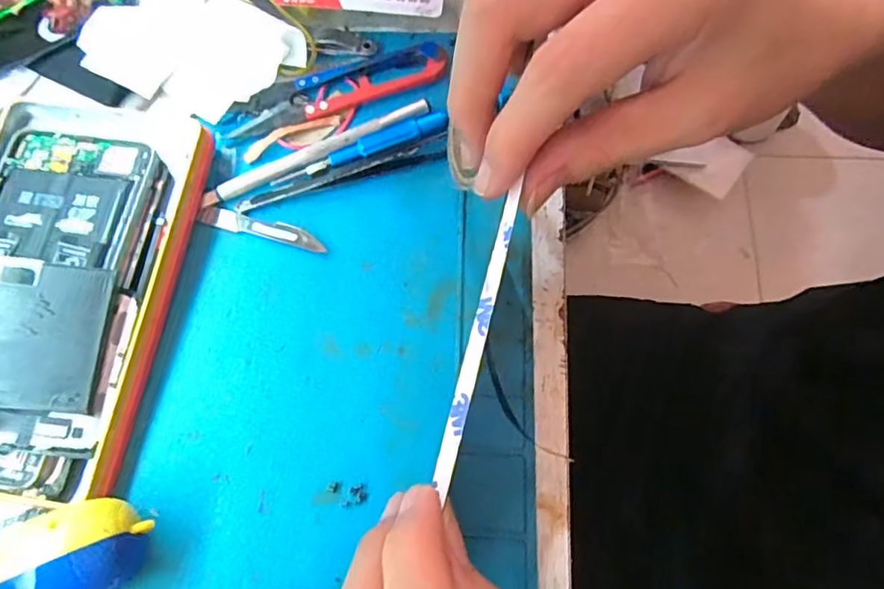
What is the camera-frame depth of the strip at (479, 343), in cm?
18.5
